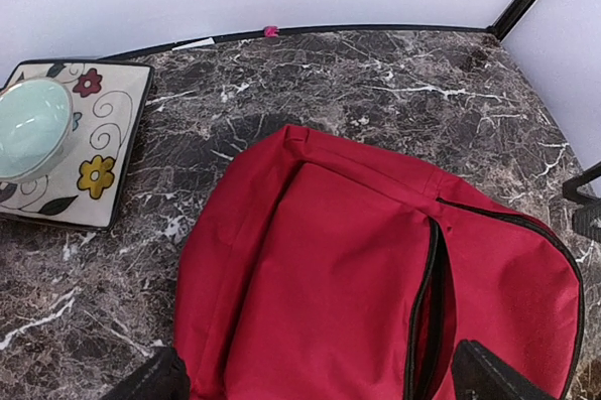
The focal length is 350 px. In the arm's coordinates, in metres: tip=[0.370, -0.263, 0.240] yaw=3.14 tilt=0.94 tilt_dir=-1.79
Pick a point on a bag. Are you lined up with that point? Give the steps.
Bag: pixel (341, 263)
Where the gripper would land if lowered straight down: (259, 357)
Offset right in the picture ≈ 0.071 m
Offset up in the picture ≈ 0.083 m
Picture right, in the arm's axes = (cos(yaw), sin(yaw)) = (cos(3.14), sin(3.14)) = (-1.000, 0.002)
Picture up, in the arm's axes = (-sin(yaw), cos(yaw)) = (-0.002, -1.000)
Move = offset right × picture right + offset up × picture up = 0.071 × (-1.000, 0.002) + 0.083 × (-0.002, -1.000) = (-0.071, -0.083) m
New position = tip + move = (0.370, -0.263) + (-0.071, -0.083) = (0.299, -0.346) m
Length of the move = √((-0.071)² + (-0.083)²) = 0.109 m
Lined up (within 0.02 m)? 0.109 ≥ 0.02, so no
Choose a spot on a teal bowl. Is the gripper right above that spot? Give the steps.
Teal bowl: pixel (36, 109)
Where the gripper would land if lowered straight down: (259, 357)
Offset right in the picture ≈ -0.255 m
Offset up in the picture ≈ 0.207 m
Picture right, in the arm's axes = (cos(yaw), sin(yaw)) = (cos(3.14), sin(3.14)) = (-1.000, 0.002)
Picture up, in the arm's axes = (-sin(yaw), cos(yaw)) = (-0.002, -1.000)
Move = offset right × picture right + offset up × picture up = -0.255 × (-1.000, 0.002) + 0.207 × (-0.002, -1.000) = (0.255, -0.208) m
New position = tip + move = (0.370, -0.263) + (0.255, -0.208) = (0.625, -0.471) m
Length of the move = √(0.255² + (-0.208)²) = 0.329 m
Lined up (within 0.02 m)? 0.329 ≥ 0.02, so no
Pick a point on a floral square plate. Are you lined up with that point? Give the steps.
Floral square plate: pixel (77, 196)
Where the gripper would land if lowered straight down: (259, 357)
Offset right in the picture ≈ -0.192 m
Offset up in the picture ≈ 0.134 m
Picture right, in the arm's axes = (cos(yaw), sin(yaw)) = (cos(3.14), sin(3.14)) = (-1.000, 0.002)
Picture up, in the arm's axes = (-sin(yaw), cos(yaw)) = (-0.002, -1.000)
Move = offset right × picture right + offset up × picture up = -0.192 × (-1.000, 0.002) + 0.134 × (-0.002, -1.000) = (0.192, -0.134) m
New position = tip + move = (0.370, -0.263) + (0.192, -0.134) = (0.562, -0.397) m
Length of the move = √(0.192² + (-0.134)²) = 0.234 m
Lined up (within 0.02 m)? 0.234 ≥ 0.02, so no
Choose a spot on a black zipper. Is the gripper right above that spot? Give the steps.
Black zipper: pixel (516, 220)
Where the gripper would land if lowered straight down: (259, 357)
Offset right in the picture ≈ 0.280 m
Offset up in the picture ≈ 0.127 m
Picture right, in the arm's axes = (cos(yaw), sin(yaw)) = (cos(3.14), sin(3.14)) = (-1.000, 0.002)
Picture up, in the arm's axes = (-sin(yaw), cos(yaw)) = (-0.002, -1.000)
Move = offset right × picture right + offset up × picture up = 0.280 × (-1.000, 0.002) + 0.127 × (-0.002, -1.000) = (-0.280, -0.126) m
New position = tip + move = (0.370, -0.263) + (-0.280, -0.126) = (0.090, -0.389) m
Length of the move = √((-0.280)² + (-0.126)²) = 0.307 m
Lined up (within 0.02 m)? 0.307 ≥ 0.02, so no
